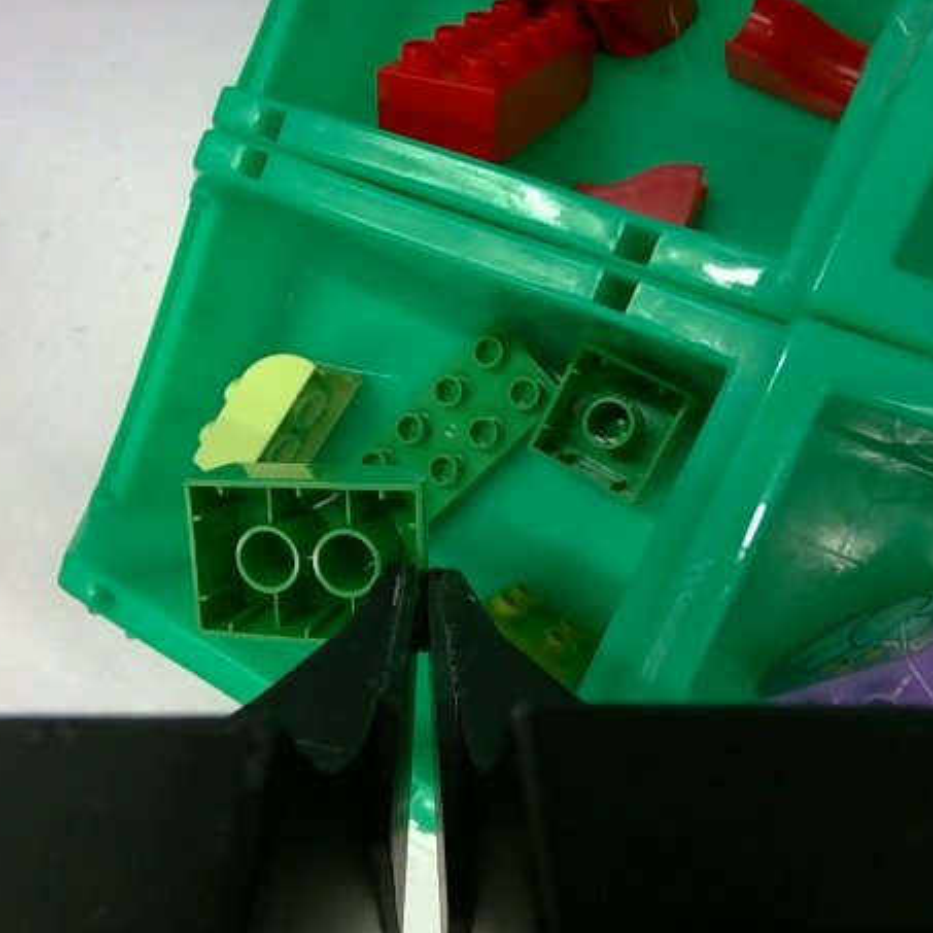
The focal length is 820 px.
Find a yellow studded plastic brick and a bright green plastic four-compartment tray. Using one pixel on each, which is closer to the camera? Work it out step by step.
Yellow studded plastic brick: pixel (285, 406), depth ≈ 23.3 cm
Bright green plastic four-compartment tray: pixel (866, 318), depth ≈ 13.1 cm
Depths: 13.1 < 23.3
Closer: bright green plastic four-compartment tray
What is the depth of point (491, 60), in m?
0.18
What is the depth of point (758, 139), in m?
0.21
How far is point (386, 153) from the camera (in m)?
0.17
